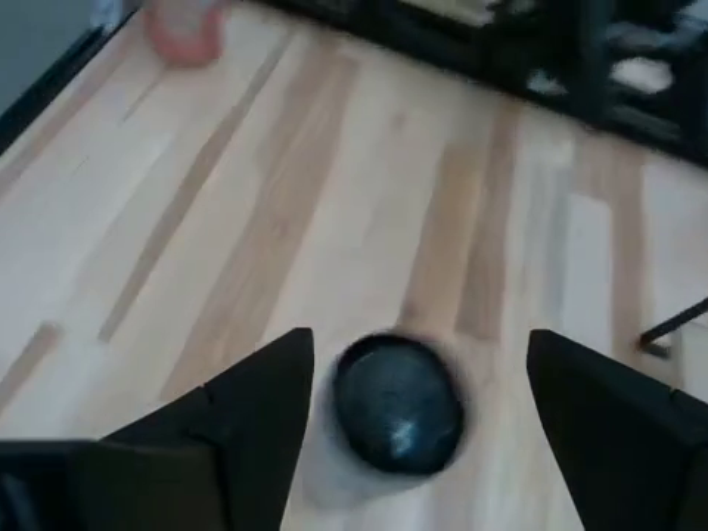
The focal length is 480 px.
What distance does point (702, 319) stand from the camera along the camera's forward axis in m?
0.41

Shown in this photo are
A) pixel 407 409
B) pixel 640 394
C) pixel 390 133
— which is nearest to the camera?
pixel 640 394

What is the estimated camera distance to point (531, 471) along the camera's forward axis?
0.32 metres

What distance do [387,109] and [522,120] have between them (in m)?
0.15

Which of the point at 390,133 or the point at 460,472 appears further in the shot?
the point at 390,133

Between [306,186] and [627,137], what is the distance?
0.36 metres

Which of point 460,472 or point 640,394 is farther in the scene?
point 460,472

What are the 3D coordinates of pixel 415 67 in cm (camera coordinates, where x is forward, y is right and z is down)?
(50.0, 6.5, -20.8)

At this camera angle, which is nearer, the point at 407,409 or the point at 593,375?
the point at 593,375

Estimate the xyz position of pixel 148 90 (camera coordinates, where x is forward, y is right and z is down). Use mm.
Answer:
(423, -178, -151)

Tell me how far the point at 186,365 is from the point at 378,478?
0.20 metres

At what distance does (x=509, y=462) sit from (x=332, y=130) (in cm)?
30.9

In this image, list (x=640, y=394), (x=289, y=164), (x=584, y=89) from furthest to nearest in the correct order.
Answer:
(x=289, y=164) > (x=584, y=89) > (x=640, y=394)

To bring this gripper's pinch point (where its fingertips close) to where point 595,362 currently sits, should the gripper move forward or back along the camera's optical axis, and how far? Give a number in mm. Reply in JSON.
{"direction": "back", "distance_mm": 25}

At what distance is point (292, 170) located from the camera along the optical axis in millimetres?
408

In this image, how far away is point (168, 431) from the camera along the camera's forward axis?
62 millimetres

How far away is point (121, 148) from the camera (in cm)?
39.0

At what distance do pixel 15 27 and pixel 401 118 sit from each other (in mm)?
349

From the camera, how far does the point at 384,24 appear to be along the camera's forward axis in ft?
1.61

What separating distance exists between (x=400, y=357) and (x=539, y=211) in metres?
0.31

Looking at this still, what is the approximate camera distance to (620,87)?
52.3cm

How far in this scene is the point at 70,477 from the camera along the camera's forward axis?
3.6 centimetres

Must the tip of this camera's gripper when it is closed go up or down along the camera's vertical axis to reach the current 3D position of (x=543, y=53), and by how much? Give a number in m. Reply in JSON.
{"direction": "up", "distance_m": 0.158}

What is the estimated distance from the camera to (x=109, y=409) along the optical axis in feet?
0.97

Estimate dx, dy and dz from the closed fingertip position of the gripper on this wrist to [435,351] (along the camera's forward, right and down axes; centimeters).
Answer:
(7.2, 1.5, 1.4)

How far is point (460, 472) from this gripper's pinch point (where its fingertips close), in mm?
240

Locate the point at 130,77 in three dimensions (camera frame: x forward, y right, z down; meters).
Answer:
(0.427, -0.195, -0.164)
